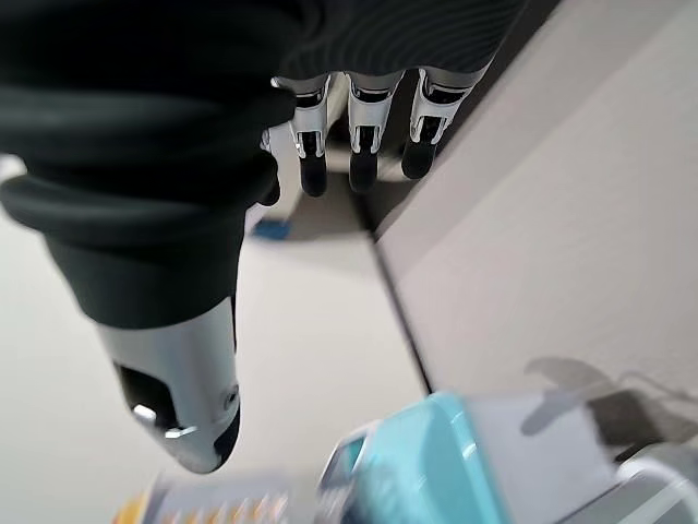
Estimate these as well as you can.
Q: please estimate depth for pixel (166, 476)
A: 686 millimeters
